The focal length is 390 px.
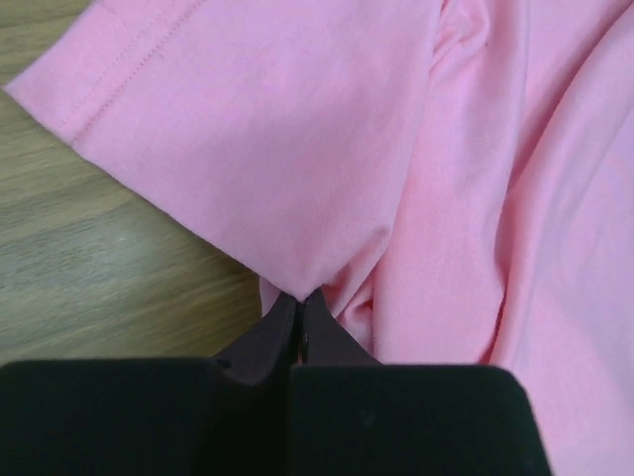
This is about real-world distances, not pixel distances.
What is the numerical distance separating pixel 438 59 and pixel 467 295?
0.105 m

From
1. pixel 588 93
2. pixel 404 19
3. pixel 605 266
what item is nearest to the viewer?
pixel 404 19

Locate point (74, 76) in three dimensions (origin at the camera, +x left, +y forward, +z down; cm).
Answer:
(8.4, 13.2, -5.7)

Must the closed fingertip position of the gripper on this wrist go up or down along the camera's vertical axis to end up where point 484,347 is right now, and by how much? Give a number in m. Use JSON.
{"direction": "down", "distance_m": 0.032}

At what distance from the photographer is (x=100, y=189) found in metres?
0.139

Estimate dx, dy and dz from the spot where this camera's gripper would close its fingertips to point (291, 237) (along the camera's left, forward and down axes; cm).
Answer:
(0.5, 0.2, -1.9)

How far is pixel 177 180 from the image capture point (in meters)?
0.145

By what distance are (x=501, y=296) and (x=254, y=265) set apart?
11.7 centimetres

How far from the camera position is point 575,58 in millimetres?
197

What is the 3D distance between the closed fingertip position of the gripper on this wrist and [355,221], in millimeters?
31

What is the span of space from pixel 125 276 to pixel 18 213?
40 millimetres

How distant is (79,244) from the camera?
0.453ft

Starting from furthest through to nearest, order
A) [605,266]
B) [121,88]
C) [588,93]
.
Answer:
[605,266]
[588,93]
[121,88]

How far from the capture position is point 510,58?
0.170m

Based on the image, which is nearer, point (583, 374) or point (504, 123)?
point (504, 123)

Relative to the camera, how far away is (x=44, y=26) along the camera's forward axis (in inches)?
5.15

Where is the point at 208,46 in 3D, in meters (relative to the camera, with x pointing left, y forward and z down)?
(0.042, 0.145, -0.074)

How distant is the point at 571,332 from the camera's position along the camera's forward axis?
0.204m

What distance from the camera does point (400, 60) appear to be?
0.158 meters

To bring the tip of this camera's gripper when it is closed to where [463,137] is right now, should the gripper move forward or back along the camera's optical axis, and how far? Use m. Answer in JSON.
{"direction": "forward", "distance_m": 0.022}

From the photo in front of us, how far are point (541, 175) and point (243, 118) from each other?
5.54 inches

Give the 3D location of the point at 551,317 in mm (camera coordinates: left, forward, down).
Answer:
(-119, 198, 38)

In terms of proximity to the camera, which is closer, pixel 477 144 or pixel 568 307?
pixel 477 144

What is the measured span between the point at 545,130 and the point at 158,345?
20.2 centimetres

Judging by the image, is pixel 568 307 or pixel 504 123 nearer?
pixel 504 123

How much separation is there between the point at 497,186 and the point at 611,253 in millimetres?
99

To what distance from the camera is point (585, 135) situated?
0.192 meters
